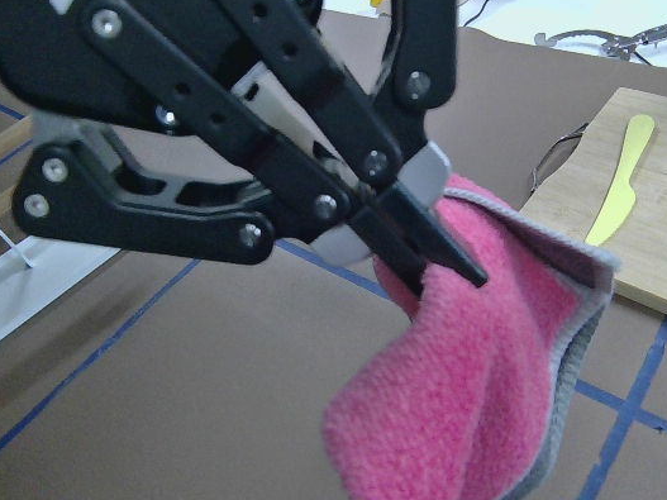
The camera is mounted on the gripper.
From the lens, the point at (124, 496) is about 0.439 m away.
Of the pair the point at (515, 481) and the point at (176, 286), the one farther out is the point at (176, 286).
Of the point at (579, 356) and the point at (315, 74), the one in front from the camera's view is the point at (315, 74).
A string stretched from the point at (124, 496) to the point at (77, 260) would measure 0.282 m.
